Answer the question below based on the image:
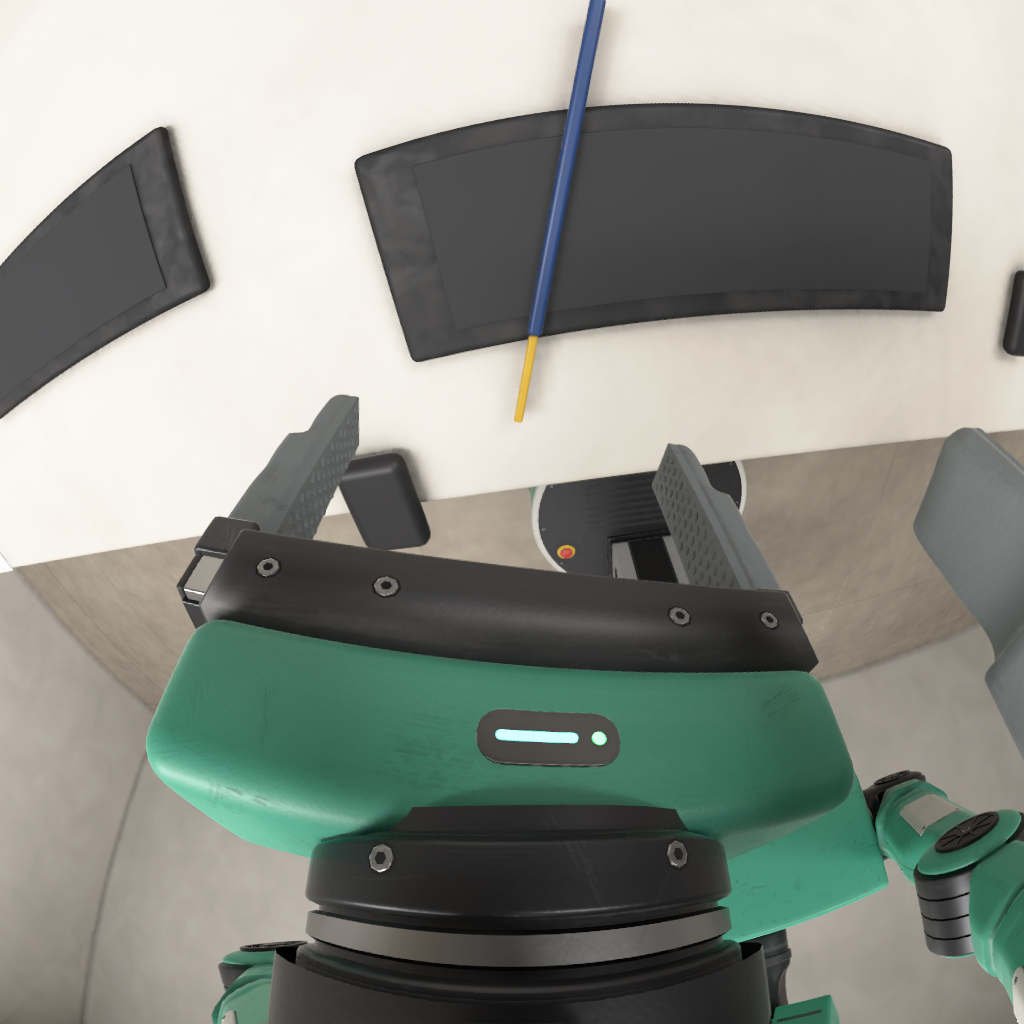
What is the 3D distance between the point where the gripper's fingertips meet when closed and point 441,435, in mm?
300

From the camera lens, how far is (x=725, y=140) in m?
0.254

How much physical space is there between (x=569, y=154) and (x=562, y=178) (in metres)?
0.020

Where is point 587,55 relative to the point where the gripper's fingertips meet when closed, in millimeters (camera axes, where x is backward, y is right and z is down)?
(-51, 53, -301)

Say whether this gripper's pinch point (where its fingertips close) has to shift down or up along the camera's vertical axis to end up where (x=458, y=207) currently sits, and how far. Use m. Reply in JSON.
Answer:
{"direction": "up", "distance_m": 0.206}

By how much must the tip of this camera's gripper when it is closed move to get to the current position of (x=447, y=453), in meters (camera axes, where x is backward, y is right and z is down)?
(-0.301, -0.066, -0.034)

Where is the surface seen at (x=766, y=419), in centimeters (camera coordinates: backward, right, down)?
(-43.5, 27.0, -9.8)

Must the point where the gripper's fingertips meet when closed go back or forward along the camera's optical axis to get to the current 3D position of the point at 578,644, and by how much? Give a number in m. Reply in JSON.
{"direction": "back", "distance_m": 0.094}

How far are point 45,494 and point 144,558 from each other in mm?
1489

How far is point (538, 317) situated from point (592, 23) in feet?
0.821

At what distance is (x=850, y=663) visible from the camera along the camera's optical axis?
7.388 ft

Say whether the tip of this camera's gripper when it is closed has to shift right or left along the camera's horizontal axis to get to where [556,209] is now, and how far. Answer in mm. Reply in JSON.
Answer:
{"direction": "right", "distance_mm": 32}

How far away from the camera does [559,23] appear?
0.697 ft

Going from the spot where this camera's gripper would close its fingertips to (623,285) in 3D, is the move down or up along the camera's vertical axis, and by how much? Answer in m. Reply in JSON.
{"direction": "up", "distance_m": 0.158}

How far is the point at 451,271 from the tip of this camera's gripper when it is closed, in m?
0.241

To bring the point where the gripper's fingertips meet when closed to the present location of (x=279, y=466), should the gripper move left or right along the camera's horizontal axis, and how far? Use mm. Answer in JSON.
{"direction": "left", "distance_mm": 62}

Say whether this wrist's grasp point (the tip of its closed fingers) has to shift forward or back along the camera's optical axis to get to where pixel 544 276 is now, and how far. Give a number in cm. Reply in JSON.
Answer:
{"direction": "forward", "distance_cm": 16.5}

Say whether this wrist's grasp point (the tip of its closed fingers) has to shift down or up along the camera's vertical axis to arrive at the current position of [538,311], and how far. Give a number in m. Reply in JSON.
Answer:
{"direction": "up", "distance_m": 0.135}

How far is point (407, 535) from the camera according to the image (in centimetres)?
49.2

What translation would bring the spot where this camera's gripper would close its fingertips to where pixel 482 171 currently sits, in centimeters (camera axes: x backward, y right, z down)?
(-11.9, -2.3, -22.9)
